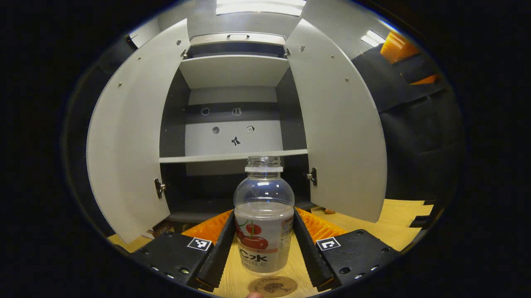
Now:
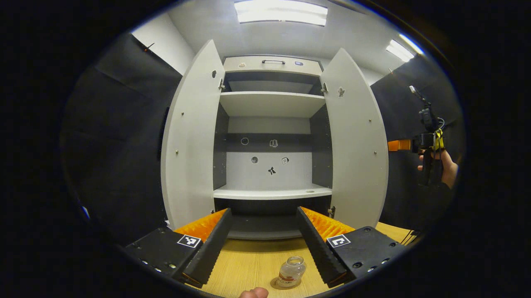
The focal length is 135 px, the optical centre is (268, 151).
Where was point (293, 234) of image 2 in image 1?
hidden
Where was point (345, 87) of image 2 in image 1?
[306, 44]
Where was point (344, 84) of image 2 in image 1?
[305, 43]
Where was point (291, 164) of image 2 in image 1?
[257, 133]
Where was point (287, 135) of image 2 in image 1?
[251, 104]
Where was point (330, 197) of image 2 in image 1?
[306, 157]
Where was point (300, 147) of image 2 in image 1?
[267, 115]
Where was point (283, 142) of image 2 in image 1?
[247, 110]
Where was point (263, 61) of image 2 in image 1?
[228, 35]
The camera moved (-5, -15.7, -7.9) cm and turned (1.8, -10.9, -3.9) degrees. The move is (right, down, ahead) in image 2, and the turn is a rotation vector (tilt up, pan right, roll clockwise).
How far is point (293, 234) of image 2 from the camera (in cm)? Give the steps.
Match in image 1: hidden, so can't triangulate
Depth ~ 45.3 cm
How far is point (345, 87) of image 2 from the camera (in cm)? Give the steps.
Match in image 1: (306, 44)
Lens distortion: too large to triangulate
Depth ~ 35.2 cm
